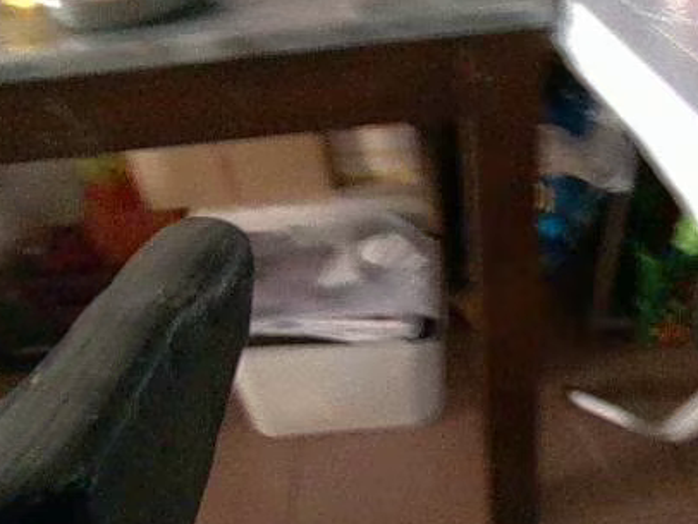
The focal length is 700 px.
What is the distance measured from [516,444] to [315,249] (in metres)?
0.43

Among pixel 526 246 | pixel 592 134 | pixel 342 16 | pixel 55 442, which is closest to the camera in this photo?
pixel 55 442

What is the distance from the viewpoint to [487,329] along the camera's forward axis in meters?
0.71

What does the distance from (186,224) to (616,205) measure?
0.97 metres

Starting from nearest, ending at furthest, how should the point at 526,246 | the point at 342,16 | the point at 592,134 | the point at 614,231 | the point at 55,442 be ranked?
the point at 55,442, the point at 342,16, the point at 526,246, the point at 592,134, the point at 614,231

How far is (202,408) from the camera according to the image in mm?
83

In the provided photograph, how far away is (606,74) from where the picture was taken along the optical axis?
1.410ft

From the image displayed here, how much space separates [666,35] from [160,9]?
367 millimetres

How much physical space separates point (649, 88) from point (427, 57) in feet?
0.67

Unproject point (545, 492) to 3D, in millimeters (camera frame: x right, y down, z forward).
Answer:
(282, 330, 991)

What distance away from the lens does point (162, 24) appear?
1.787 feet

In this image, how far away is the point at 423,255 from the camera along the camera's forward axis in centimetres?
100.9

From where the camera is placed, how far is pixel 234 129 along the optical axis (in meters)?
0.59

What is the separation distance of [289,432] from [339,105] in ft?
2.34

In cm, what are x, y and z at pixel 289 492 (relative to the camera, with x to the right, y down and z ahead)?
(-8.6, 34.1, 107.4)

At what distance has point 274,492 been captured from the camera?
1.08m

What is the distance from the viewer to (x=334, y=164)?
115.1 centimetres

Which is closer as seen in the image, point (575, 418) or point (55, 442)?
point (55, 442)

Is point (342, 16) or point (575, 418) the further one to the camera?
point (575, 418)

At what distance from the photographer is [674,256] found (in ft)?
3.17

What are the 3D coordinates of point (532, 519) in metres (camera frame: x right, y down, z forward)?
(0.243, 0.342, 0.920)

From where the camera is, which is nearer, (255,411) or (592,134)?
(592,134)

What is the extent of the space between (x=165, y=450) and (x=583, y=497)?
3.325 ft
